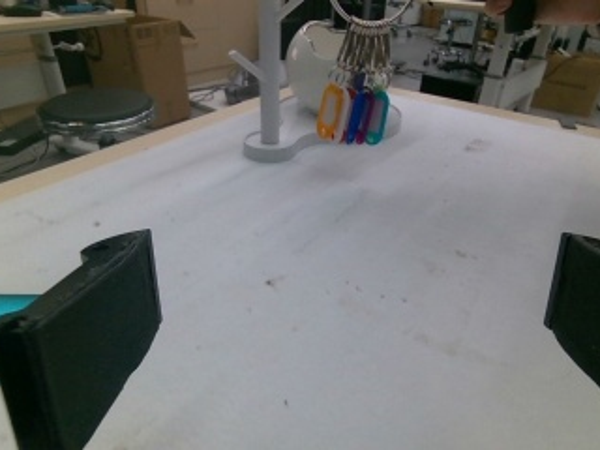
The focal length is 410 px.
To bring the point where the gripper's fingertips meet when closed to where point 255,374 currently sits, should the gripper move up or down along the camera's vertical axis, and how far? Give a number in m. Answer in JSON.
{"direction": "down", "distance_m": 0.070}

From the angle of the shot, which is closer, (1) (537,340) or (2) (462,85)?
(1) (537,340)

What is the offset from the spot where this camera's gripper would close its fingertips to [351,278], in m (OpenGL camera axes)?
(0.023, -0.029, -0.166)

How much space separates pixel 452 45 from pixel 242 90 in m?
2.407

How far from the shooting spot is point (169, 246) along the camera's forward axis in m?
0.304

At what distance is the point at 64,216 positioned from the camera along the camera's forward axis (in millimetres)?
336

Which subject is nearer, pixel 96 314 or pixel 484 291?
pixel 96 314

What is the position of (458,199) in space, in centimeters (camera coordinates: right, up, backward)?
(14.9, 2.4, -37.7)

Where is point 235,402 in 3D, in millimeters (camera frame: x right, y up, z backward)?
(-31, -87, -199)

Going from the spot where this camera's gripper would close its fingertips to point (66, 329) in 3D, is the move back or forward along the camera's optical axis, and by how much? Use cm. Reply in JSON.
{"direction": "back", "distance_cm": 5.4}

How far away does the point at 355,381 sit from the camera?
21.1cm

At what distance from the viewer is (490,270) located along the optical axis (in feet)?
0.950

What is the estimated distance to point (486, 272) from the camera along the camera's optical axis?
0.288 metres

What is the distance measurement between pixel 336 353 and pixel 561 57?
132.50 inches

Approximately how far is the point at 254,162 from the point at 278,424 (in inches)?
11.63

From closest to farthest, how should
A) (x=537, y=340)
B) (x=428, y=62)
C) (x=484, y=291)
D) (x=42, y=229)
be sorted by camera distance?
(x=537, y=340), (x=484, y=291), (x=42, y=229), (x=428, y=62)

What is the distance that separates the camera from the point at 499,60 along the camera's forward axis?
2.041m

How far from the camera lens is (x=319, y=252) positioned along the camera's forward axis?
0.998ft

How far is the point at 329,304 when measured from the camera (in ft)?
0.845

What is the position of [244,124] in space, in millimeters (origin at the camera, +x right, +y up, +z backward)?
(-71, 129, -527)

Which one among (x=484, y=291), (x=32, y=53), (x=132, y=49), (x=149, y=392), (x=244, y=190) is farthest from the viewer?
(x=132, y=49)

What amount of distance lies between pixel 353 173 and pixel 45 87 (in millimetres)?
1945

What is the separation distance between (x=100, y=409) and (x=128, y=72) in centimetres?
237.4

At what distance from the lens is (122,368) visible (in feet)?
0.246

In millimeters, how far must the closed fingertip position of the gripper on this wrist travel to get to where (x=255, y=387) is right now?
125

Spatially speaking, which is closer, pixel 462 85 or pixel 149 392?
pixel 149 392

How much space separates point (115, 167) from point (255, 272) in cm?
22.3
